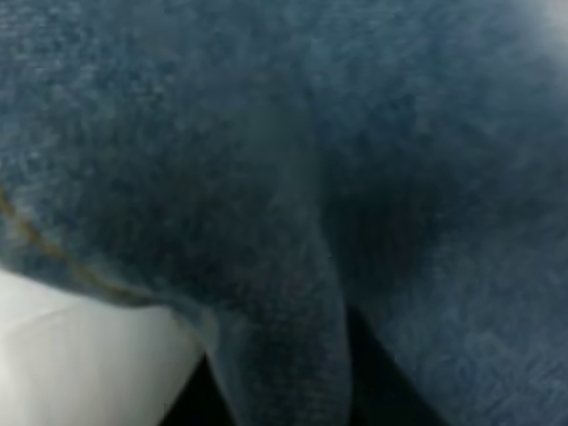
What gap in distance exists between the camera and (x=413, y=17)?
11.3 cm

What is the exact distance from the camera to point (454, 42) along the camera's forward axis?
0.377 feet

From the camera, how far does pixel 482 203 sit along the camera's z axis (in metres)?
0.120

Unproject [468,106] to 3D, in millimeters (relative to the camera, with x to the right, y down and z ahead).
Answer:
(27, -15, 117)

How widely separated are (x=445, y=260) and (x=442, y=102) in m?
0.023

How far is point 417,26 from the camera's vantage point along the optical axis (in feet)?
0.372

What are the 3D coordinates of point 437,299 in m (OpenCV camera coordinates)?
(0.022, 0.013, 0.120)

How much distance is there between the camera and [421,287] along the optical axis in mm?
120

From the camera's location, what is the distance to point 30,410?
0.424 ft

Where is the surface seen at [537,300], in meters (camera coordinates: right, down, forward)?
(0.037, 0.013, 0.122)

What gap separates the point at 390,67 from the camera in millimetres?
114

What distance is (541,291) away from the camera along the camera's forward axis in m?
0.122

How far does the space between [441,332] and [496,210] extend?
20mm

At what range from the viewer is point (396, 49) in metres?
0.113
